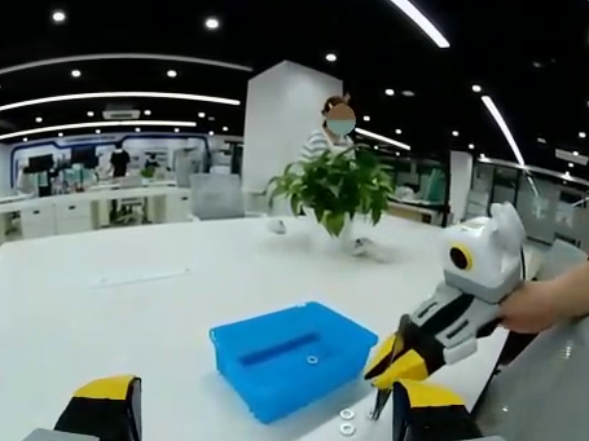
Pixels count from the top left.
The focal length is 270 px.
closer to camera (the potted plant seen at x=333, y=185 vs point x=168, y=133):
the potted plant seen at x=333, y=185
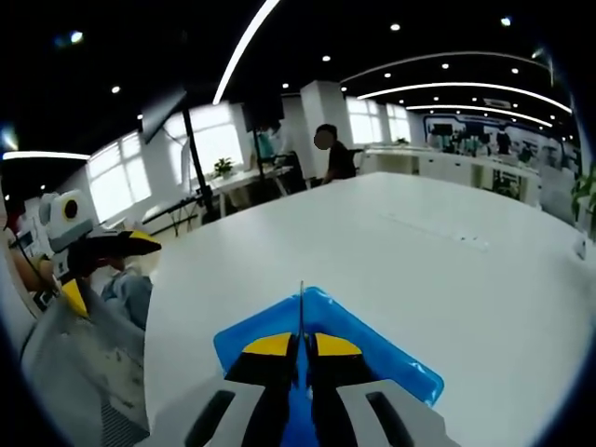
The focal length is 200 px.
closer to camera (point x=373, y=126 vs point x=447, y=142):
point x=447, y=142
